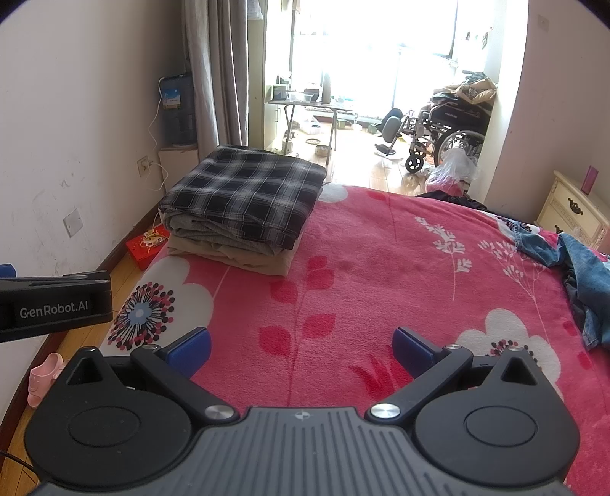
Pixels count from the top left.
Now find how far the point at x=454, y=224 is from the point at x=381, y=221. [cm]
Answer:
17.8 cm
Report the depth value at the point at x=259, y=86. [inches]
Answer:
54.6 in
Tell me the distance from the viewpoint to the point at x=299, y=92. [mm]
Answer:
1532 mm
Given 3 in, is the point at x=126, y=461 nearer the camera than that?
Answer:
Yes
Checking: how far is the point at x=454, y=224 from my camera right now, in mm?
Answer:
563 mm
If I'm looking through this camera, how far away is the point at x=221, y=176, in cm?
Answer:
44.2 cm
